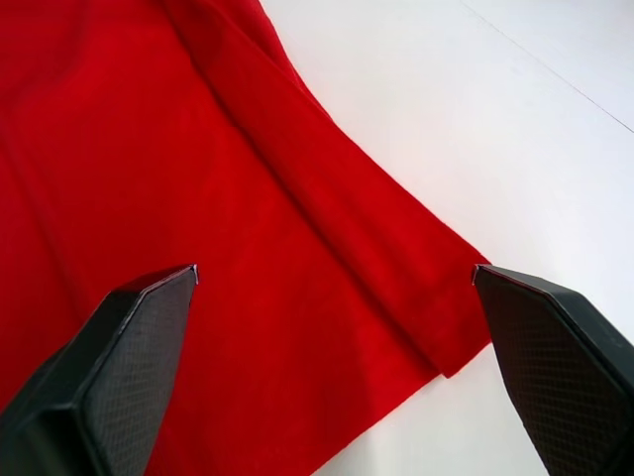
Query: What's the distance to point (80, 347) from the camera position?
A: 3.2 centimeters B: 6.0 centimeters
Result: B
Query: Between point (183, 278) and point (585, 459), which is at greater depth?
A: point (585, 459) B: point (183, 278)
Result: B
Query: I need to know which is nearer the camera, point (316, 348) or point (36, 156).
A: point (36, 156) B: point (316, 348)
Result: B
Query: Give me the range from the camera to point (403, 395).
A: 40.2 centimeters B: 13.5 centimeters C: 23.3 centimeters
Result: B
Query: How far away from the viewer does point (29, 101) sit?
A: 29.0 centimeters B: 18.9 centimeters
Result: B
